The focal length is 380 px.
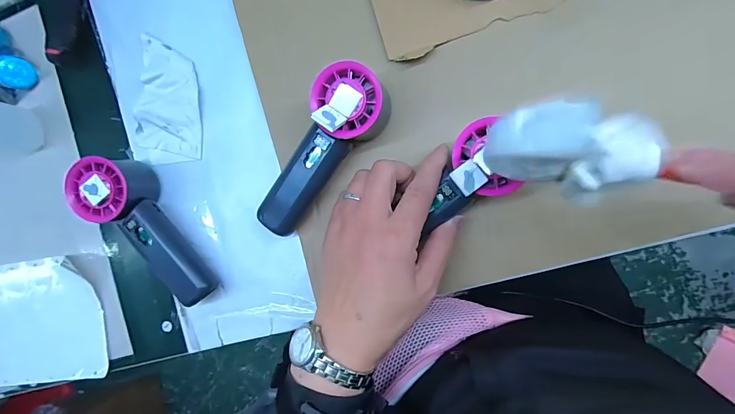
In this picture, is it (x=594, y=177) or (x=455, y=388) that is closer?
(x=594, y=177)

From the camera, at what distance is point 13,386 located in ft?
1.374

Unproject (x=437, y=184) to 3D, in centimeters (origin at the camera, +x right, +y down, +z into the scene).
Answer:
(5.2, -1.7, 28.2)

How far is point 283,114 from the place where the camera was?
13.80 inches

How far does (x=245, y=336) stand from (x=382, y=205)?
20.4cm

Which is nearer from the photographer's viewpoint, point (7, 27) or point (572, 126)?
point (572, 126)

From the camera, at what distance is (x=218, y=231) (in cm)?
37.0

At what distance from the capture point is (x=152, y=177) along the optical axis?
0.378 metres

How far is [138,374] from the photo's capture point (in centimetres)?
110.7

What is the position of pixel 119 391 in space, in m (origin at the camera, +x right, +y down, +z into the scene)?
(-0.693, 0.514, 1.049)

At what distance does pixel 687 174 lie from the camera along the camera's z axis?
186mm

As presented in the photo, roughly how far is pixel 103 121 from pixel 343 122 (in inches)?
10.77

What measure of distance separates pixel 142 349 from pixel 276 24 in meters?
0.347

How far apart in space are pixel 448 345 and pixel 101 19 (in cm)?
47.8

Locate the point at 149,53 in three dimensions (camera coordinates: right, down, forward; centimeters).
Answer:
(-21.3, -15.0, 36.7)

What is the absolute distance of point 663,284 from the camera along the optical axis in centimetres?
95.3

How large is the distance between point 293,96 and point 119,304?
0.921 feet

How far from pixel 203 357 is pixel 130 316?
3.003 feet

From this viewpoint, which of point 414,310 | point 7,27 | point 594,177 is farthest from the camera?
point 7,27

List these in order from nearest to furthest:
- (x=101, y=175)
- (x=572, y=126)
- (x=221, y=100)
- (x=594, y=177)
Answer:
(x=572, y=126)
(x=594, y=177)
(x=101, y=175)
(x=221, y=100)

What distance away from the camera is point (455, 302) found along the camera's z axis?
383 mm

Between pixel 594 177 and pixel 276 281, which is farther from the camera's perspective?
pixel 276 281

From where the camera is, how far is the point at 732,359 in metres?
0.312
